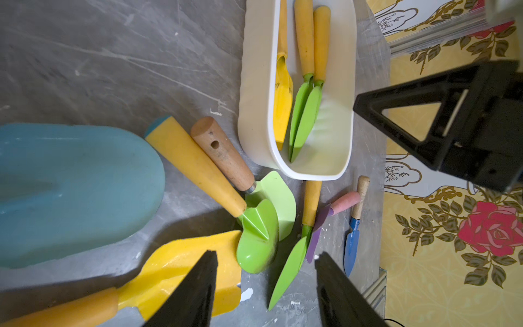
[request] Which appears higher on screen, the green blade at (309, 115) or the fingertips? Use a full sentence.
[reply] The green blade at (309, 115) is higher in the image.
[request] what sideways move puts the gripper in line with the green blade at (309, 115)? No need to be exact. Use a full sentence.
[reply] The lateral move that lines the hand up with the green blade at (309, 115) is 6 cm right.
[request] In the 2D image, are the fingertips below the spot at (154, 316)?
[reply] No.
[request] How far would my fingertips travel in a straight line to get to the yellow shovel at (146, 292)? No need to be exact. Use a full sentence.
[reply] Measured at the fingertips, my distance to the yellow shovel at (146, 292) is 11 cm.
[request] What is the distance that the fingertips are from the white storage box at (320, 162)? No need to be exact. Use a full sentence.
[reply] The Euclidean distance from the gripper fingertips to the white storage box at (320, 162) is 19 cm.
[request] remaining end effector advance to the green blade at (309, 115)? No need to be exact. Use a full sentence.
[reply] Ignoring sideways offset, the green blade at (309, 115) is ahead of the fingertips along the tool axis by 17 cm.
